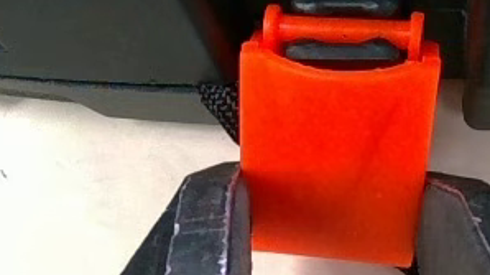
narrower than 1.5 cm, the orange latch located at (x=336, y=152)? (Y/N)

N

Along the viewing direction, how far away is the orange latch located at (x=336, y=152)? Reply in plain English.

Roughly 9.7 cm.

